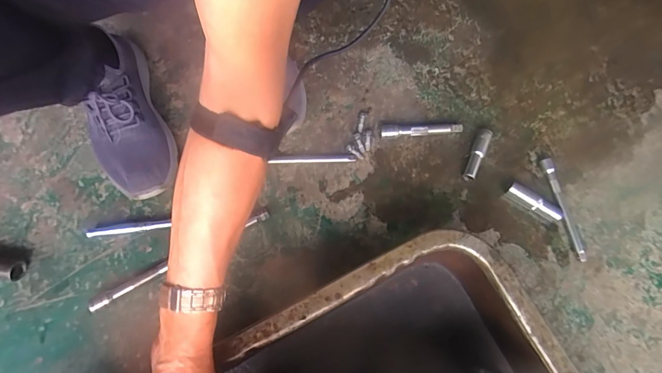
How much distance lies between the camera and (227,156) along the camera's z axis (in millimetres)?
284

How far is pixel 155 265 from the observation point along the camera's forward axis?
0.496 meters

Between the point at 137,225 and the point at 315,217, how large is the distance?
9.72 inches

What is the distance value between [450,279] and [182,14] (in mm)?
594

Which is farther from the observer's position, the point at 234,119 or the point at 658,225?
the point at 658,225

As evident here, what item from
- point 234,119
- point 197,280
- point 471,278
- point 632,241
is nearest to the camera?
point 234,119

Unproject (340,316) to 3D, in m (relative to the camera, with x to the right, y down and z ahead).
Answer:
(0.012, 0.165, 0.473)

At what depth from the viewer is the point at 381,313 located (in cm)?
48.9

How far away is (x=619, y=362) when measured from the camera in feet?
1.591

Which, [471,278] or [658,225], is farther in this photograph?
[658,225]

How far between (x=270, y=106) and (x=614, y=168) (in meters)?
0.560

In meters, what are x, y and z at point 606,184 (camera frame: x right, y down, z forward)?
(0.410, -0.002, 0.557)

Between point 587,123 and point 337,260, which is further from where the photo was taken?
point 587,123

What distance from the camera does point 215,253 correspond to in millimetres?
306

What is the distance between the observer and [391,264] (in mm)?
415

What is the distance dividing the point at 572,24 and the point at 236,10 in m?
0.659

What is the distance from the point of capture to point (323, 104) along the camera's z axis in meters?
0.587

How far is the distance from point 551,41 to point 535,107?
14.4 centimetres

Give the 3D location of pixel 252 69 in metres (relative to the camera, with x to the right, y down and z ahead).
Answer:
(-0.054, -0.081, 0.259)

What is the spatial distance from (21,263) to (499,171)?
2.213 feet

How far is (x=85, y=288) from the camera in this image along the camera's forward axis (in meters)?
0.501

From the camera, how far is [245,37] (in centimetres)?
24.0

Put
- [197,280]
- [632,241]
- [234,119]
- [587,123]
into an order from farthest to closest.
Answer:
1. [587,123]
2. [632,241]
3. [197,280]
4. [234,119]
